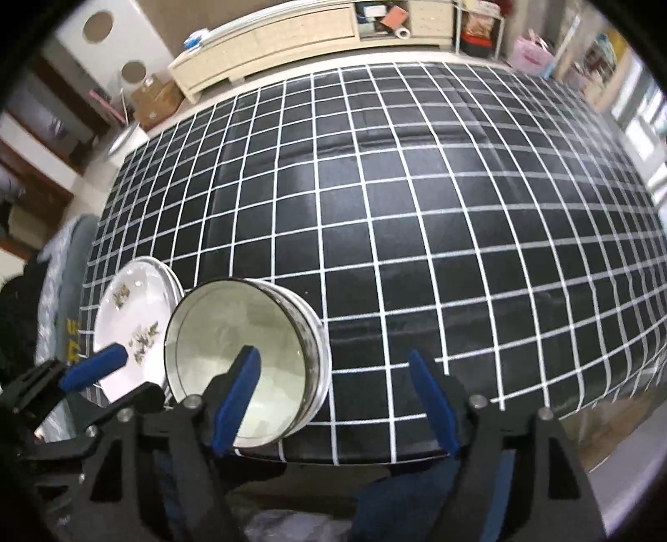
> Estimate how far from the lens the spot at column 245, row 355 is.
I'd say 10.2 cm.
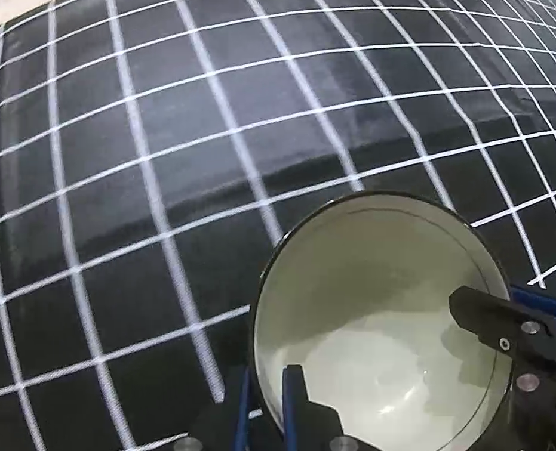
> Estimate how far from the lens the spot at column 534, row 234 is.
I'd say 19.7 cm.
